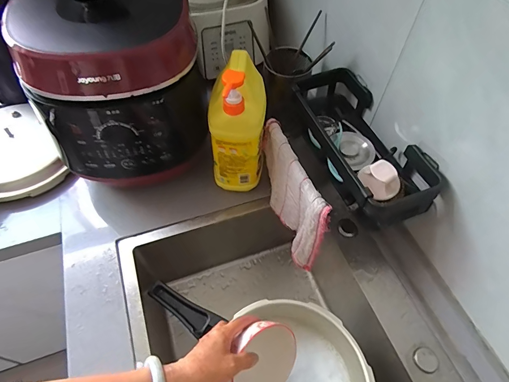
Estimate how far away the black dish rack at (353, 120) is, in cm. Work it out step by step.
Edges: (298, 82), (420, 214)
True size ≈ 30.9 cm
Size in pixels = √((420 − 298)² + (214 − 82)²) = 180 px
Focal length ≈ 340 px
Distance from the camera = focal length × true size ÷ size in pixels = 340 × 30.9 ÷ 180 = 58.4 cm
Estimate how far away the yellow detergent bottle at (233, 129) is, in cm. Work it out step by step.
Edges: (239, 49), (230, 191)
True size ≈ 24.7 cm
Size in pixels = √((239 − 230)² + (191 − 49)²) = 142 px
Distance from the camera = focal length × true size ÷ size in pixels = 340 × 24.7 ÷ 142 = 59.1 cm
